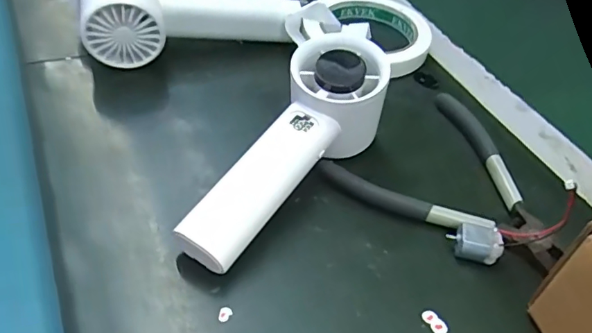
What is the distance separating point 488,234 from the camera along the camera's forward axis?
27.5cm

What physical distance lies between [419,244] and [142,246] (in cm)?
15.2

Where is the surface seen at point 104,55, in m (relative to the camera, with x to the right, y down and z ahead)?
(-0.131, -0.076, 0.349)

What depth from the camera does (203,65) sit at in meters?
0.39

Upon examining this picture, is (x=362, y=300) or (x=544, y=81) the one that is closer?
(x=362, y=300)

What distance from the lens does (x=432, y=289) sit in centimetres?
26.8

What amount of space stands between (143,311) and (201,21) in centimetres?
22.3

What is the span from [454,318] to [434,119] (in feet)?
0.51

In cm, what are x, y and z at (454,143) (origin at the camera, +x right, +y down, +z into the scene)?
(10.8, -1.5, 34.7)

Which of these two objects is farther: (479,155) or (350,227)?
(479,155)

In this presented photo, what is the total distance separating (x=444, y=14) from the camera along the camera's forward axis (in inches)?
48.79

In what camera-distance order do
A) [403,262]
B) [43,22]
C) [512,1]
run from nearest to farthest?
[403,262] < [43,22] < [512,1]

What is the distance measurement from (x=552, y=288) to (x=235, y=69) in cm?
26.8

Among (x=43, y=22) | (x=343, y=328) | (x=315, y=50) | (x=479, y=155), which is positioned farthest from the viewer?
(x=43, y=22)

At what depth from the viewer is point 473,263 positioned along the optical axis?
0.28 m

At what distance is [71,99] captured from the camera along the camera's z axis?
13.20 inches

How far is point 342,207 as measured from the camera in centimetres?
29.8

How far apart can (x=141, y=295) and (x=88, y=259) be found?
1.37 inches

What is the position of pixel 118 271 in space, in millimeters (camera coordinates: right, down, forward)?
(-89, 52, 254)

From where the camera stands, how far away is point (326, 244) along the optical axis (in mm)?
278

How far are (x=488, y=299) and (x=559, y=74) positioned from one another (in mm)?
1214

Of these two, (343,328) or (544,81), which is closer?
(343,328)

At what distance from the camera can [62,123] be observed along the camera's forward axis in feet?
1.04
